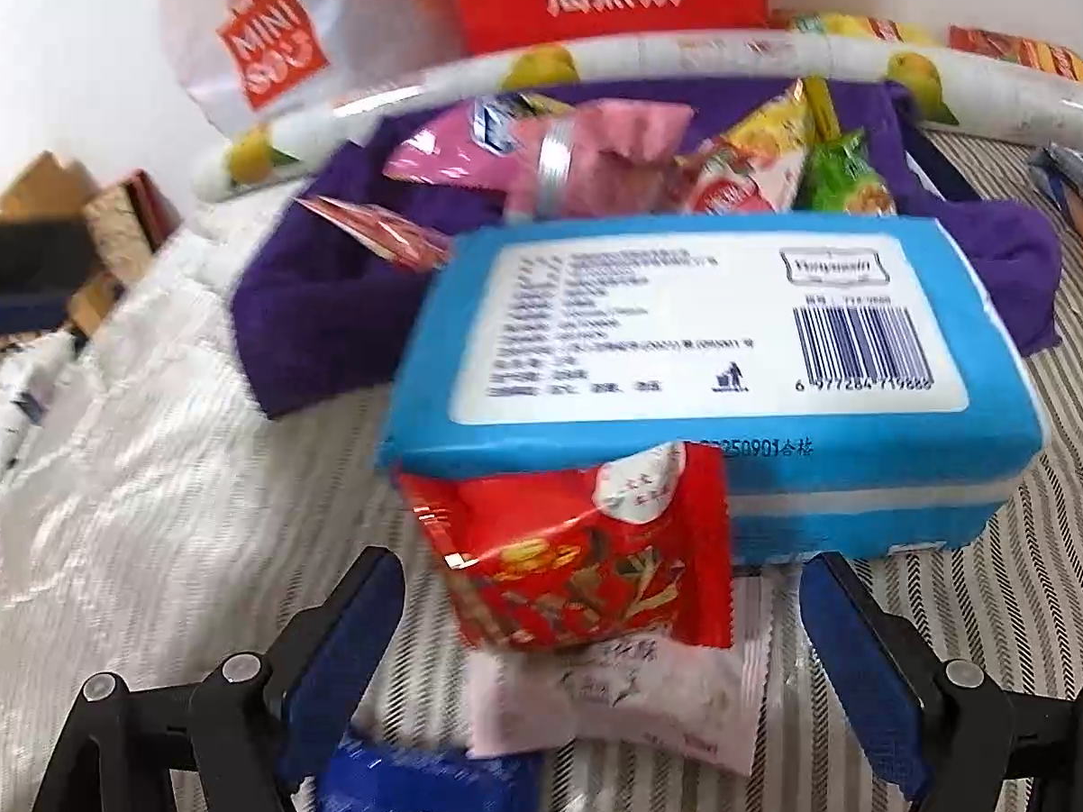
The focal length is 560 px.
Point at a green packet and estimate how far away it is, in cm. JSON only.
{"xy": [838, 180], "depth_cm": 19.1}
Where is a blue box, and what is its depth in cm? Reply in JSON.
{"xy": [858, 379], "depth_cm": 10.9}
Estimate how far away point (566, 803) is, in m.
0.111
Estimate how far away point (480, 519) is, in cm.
10.7
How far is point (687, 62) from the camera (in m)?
0.298
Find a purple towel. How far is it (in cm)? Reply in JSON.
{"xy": [322, 314], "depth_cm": 19.5}
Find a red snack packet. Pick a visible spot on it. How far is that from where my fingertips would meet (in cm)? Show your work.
Where the fingertips would meet: at (606, 558), depth: about 12.9 cm
Red snack packet: at (552, 558), depth: about 9.9 cm
Ahead = object depth - fingertip depth = 9.9 - 12.9 = -3.0 cm
Right of the fingertips: about -1.0 cm
Down from the fingertips: about -0.8 cm
Total distance = sqrt(ahead^2 + right^2 + down^2) = sqrt((-3.0)^2 + (-1.0)^2 + (-0.8)^2) = 3.3 cm
